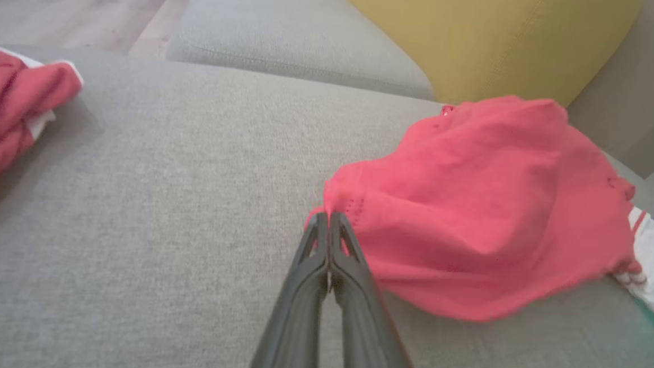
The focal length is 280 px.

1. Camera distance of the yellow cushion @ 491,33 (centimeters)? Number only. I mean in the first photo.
56.4
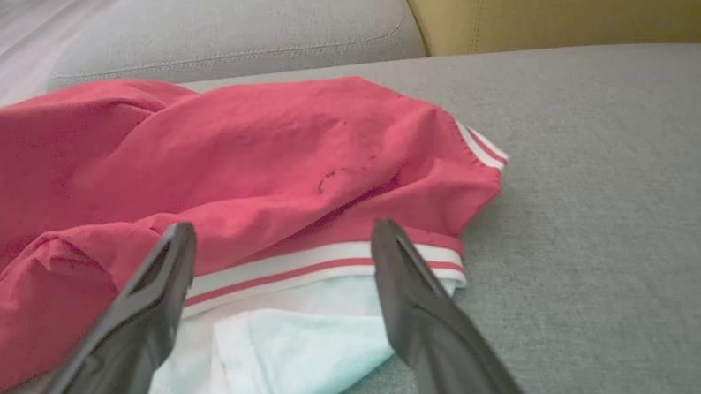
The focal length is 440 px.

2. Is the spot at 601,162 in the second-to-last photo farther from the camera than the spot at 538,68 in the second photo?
Nope
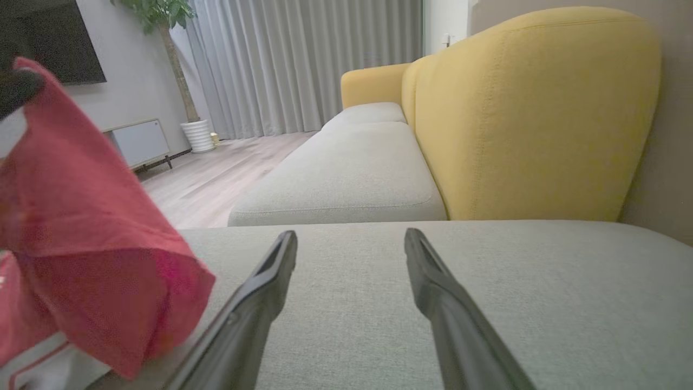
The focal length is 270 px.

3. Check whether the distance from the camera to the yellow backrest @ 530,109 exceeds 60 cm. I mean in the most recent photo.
Nope
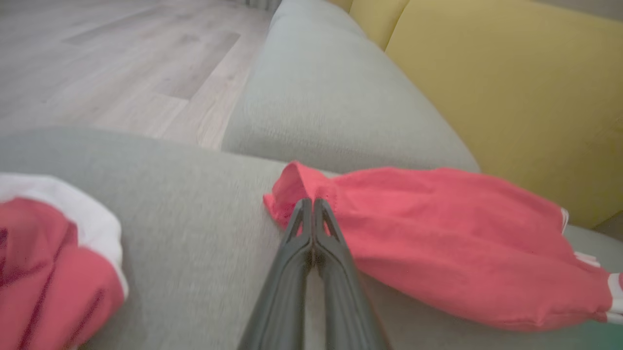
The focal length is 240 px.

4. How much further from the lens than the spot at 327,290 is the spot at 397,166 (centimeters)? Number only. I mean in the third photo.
46.9
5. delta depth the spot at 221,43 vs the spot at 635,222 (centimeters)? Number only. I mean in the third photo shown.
300.6
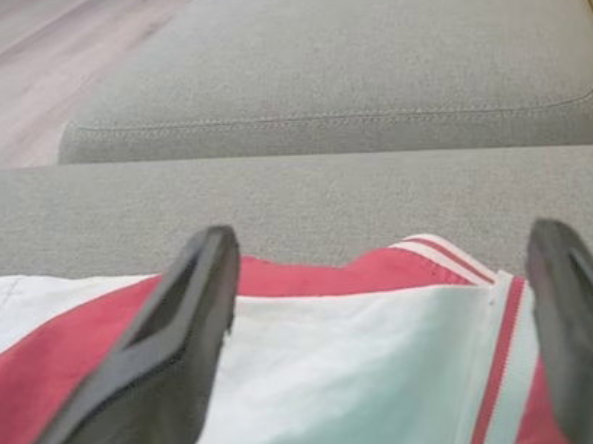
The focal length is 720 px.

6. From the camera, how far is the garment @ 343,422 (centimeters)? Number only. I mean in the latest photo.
18.7
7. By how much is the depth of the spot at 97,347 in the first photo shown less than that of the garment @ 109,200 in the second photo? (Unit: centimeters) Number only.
10.1
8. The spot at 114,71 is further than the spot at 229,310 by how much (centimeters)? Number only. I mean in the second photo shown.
36.1
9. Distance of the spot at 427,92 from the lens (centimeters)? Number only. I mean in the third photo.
99.7
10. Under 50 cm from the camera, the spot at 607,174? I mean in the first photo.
Yep
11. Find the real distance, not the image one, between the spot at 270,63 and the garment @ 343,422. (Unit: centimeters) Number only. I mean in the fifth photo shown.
56.5
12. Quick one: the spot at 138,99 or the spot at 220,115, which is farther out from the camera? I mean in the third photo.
spot at 220,115
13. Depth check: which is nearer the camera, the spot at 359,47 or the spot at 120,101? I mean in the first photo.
spot at 120,101
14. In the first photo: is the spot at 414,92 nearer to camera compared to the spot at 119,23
Yep
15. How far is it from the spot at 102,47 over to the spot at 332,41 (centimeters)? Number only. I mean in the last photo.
158.1
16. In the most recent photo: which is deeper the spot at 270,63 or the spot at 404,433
spot at 270,63
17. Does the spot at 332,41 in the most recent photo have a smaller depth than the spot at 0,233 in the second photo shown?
Nope
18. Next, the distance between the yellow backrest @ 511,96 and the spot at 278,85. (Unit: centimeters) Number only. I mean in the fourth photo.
54.1
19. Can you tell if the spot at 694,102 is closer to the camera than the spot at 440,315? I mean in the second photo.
Nope
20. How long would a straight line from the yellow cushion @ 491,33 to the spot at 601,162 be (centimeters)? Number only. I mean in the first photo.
42.0
